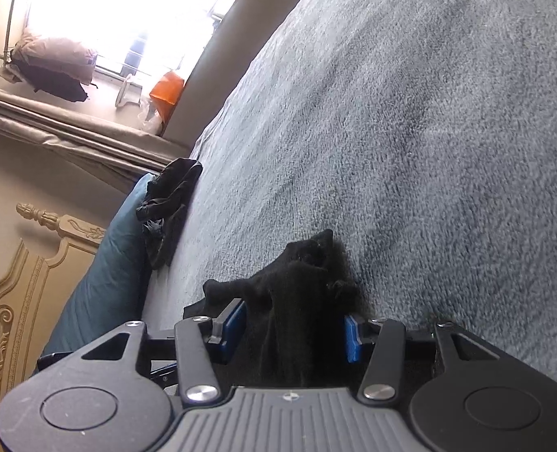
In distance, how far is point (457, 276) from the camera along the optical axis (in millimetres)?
88

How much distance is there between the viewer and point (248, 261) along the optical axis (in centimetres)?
24.5

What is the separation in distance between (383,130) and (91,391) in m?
0.162

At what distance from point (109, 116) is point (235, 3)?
1.178 m

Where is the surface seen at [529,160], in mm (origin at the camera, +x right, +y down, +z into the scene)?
(82, -22, 73)

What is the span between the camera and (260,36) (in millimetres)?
1092

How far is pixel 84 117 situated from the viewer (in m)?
1.307

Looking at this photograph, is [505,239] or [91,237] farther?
[91,237]

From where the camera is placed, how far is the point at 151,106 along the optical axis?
1.550 metres

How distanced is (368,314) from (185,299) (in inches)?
12.05

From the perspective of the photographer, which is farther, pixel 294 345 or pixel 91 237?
pixel 91 237

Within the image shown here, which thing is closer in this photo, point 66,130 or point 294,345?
point 294,345

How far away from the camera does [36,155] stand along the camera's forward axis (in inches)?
50.83

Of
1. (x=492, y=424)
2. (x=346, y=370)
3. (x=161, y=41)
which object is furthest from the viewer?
(x=161, y=41)

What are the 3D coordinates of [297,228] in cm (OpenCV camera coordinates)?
(1.2, 0.1, 19.3)

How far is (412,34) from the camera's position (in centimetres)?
14.7

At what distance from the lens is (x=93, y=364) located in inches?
2.31

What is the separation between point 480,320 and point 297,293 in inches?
2.81

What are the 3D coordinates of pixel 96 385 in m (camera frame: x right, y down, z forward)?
(-0.041, 0.035, 0.052)

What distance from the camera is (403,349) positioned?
0.071 metres

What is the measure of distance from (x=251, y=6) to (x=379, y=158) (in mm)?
1217

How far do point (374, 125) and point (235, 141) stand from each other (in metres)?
0.323

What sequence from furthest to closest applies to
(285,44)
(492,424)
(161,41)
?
(161,41) > (285,44) > (492,424)
